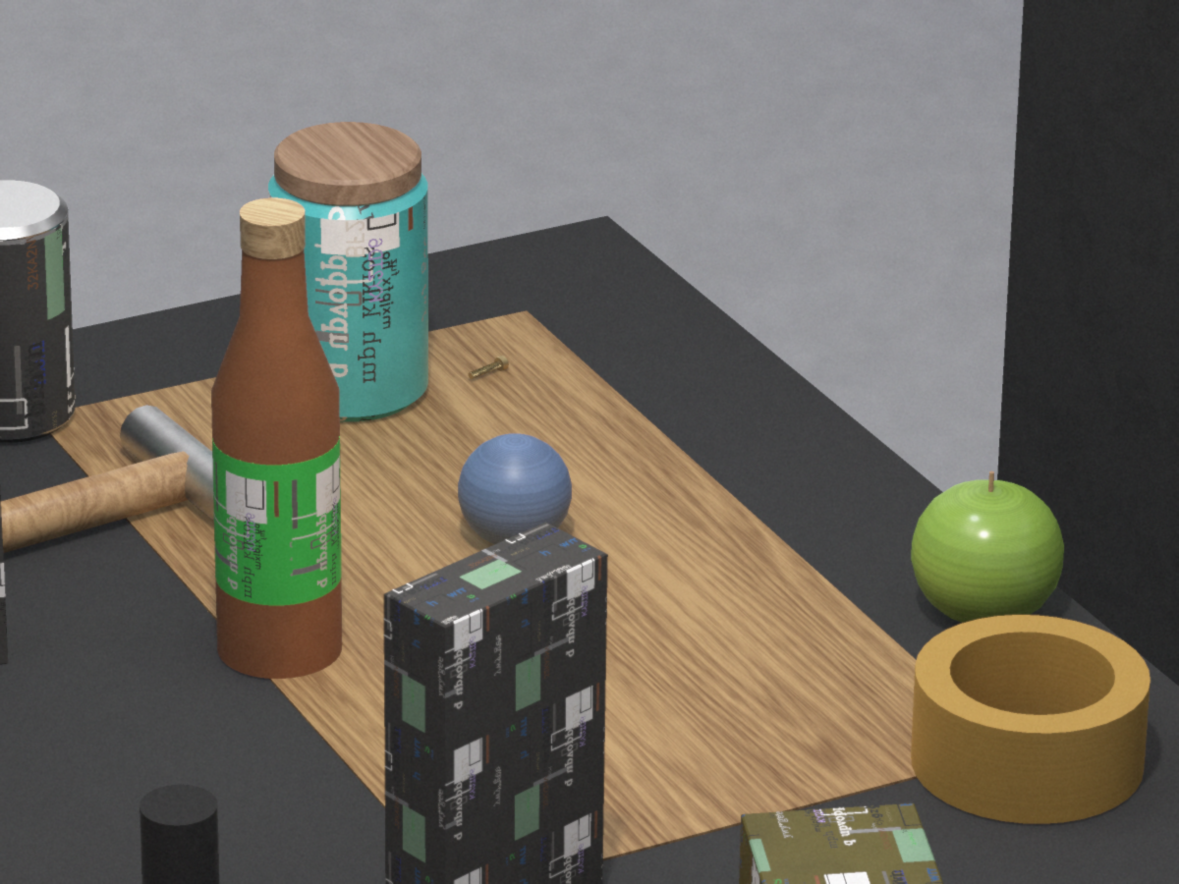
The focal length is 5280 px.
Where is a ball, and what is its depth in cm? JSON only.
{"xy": [513, 487], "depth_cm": 259.2}
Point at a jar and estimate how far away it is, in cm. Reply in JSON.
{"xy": [364, 258], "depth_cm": 269.6}
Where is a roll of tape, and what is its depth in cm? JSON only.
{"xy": [1030, 719], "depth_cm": 239.2}
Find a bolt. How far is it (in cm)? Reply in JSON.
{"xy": [497, 364], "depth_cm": 279.5}
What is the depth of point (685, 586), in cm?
259.5
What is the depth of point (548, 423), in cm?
274.6
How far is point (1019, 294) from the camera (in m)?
3.140
